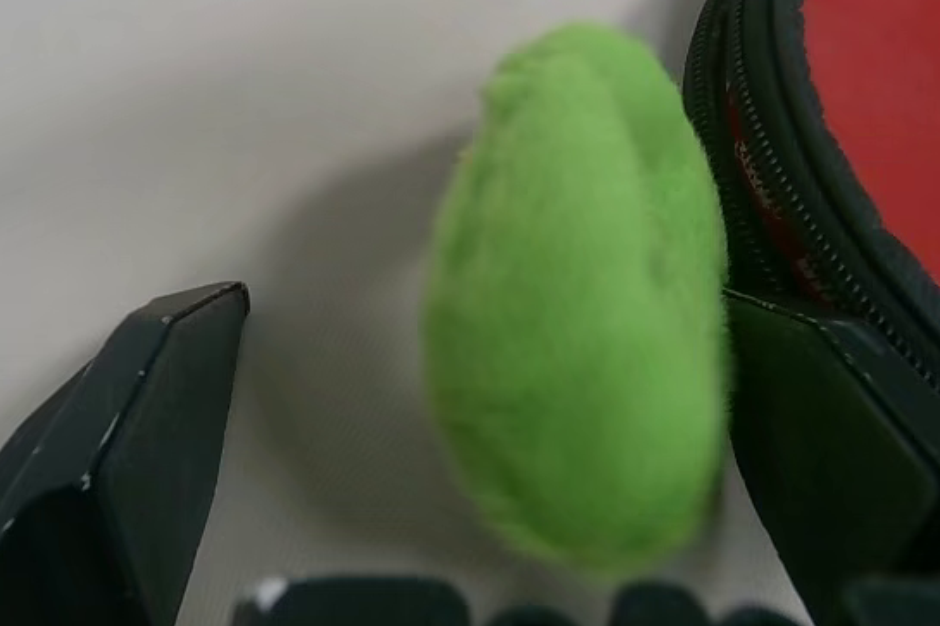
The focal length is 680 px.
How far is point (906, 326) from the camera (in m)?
0.082
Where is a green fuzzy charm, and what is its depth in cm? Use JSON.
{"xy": [576, 340], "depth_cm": 6.3}
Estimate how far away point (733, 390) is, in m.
0.087
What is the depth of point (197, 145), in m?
0.114
